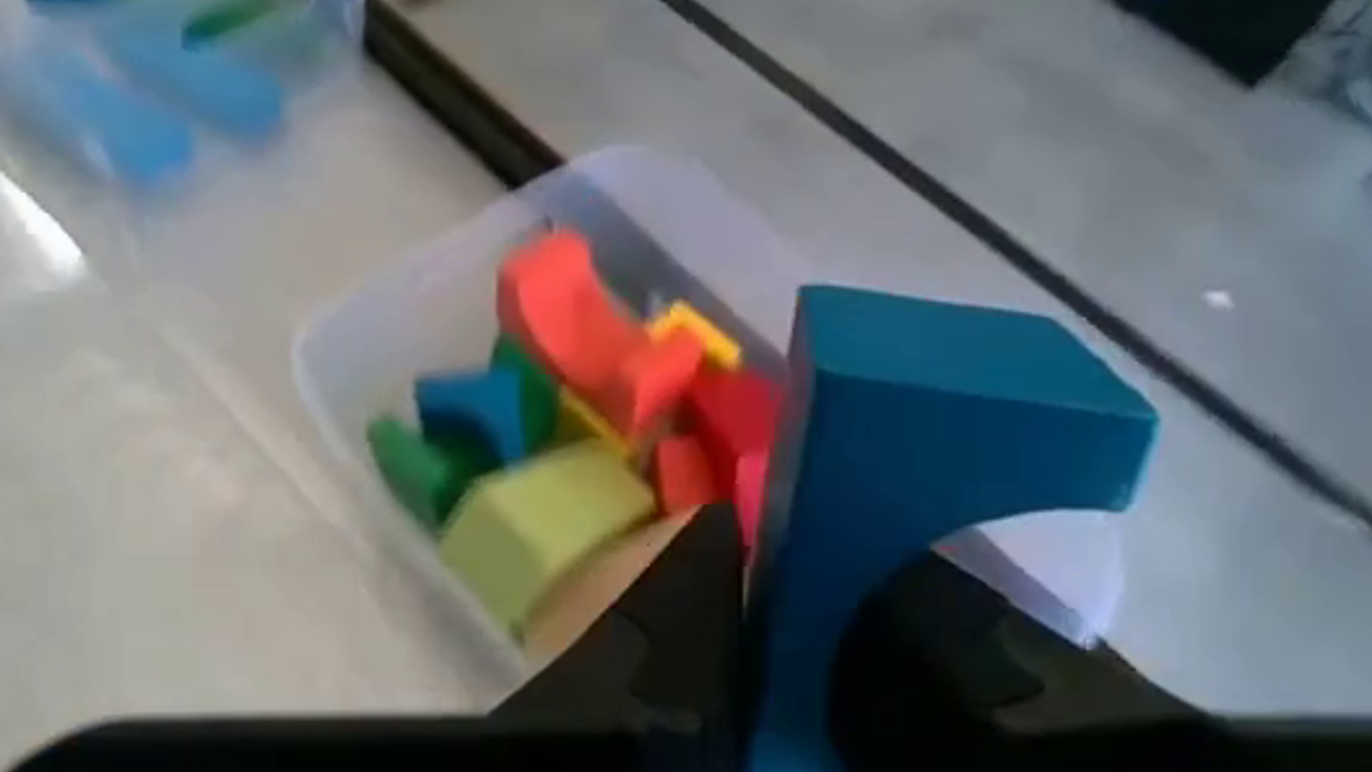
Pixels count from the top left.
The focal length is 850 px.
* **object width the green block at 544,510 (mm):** 32
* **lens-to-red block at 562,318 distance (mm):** 267
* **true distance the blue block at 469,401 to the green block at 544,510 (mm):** 48
